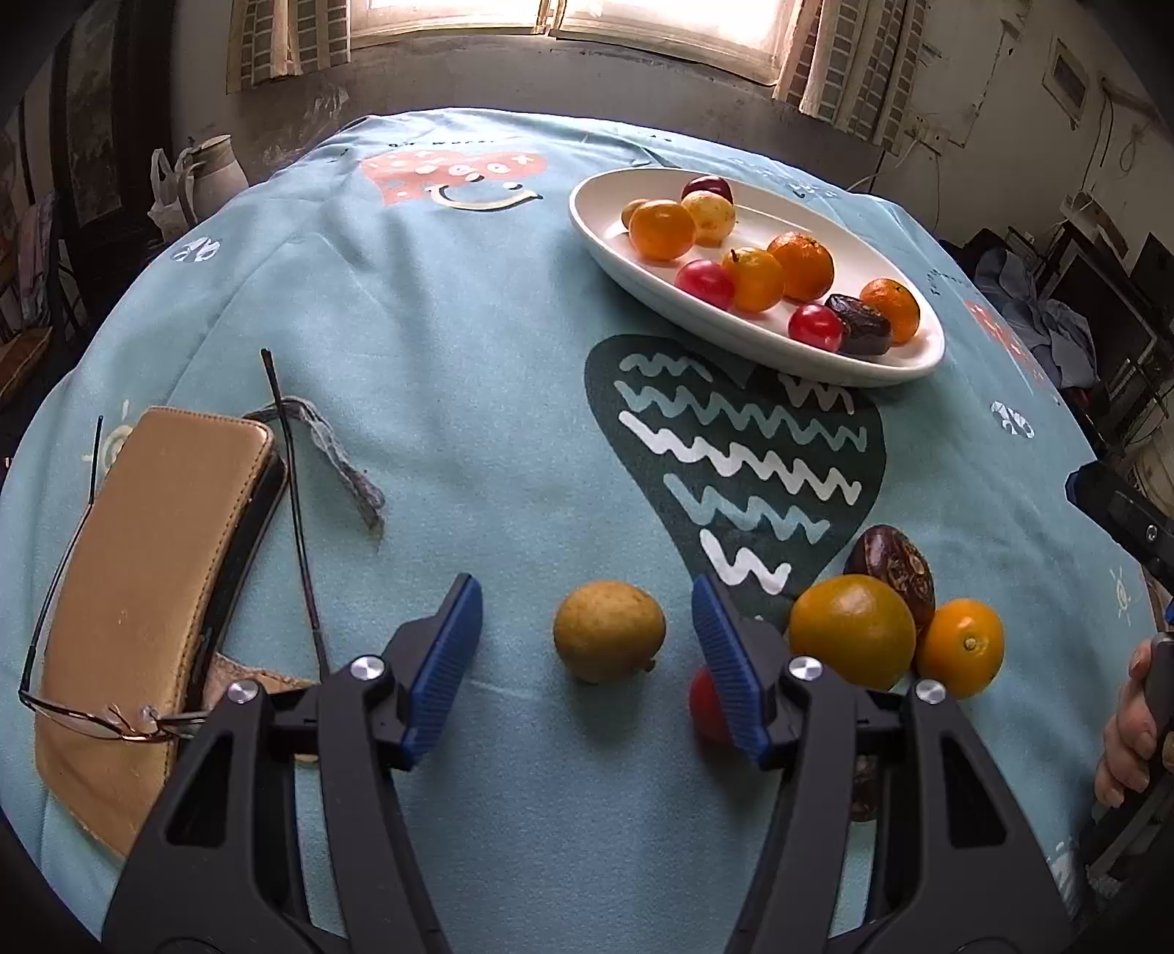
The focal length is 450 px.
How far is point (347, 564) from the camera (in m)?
0.121
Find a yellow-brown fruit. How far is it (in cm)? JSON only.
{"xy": [610, 632], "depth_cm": 10.4}
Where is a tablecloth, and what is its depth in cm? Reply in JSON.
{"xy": [478, 294], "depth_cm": 20.1}
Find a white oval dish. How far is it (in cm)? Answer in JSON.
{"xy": [844, 368], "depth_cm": 16.5}
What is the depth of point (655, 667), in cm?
11.7
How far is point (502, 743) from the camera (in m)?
0.100
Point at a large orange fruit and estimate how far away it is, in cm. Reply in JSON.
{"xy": [852, 632], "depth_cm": 9.9}
